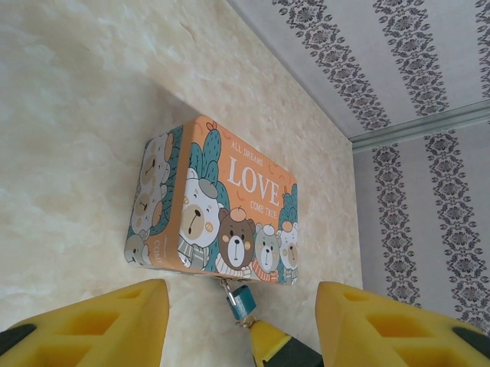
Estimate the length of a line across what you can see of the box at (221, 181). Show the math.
Physical span ≈ 12.9 cm
Opposite edges: (209, 275), (228, 131)
Apparent span = √((228 − 209)² + (275 − 131)²) = 145 px
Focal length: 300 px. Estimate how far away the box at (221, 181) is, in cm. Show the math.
Distance from the camera = focal length × physical span ÷ apparent span = 300 × 12.9 ÷ 145 = 26.7 cm
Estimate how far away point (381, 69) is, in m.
0.640
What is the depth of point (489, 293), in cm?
61.6
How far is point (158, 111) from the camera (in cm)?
31.5
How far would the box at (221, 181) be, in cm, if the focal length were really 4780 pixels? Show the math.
Distance from the camera = focal length × physical span ÷ apparent span = 4780 × 12.9 ÷ 145 = 425.3 cm
